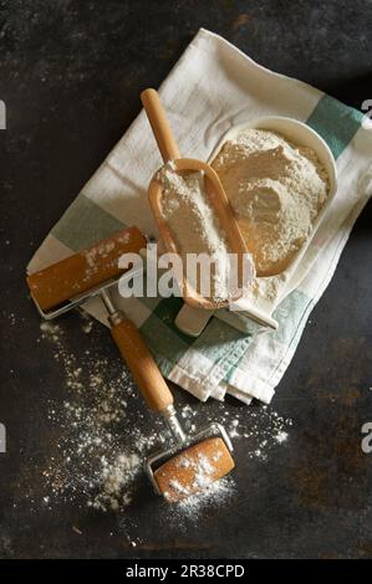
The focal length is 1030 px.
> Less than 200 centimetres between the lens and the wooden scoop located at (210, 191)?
Yep.
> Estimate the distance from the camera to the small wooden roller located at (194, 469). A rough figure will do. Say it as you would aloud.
One hundred three centimetres.
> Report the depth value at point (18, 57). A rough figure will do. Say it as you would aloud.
One hundred twelve centimetres.
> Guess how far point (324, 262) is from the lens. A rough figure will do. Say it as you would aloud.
One hundred six centimetres.
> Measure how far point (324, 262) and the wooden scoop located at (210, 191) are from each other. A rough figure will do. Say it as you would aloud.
Sixteen centimetres.
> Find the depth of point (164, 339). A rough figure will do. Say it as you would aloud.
One hundred six centimetres.
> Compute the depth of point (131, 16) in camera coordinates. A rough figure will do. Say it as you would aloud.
One hundred twelve centimetres.
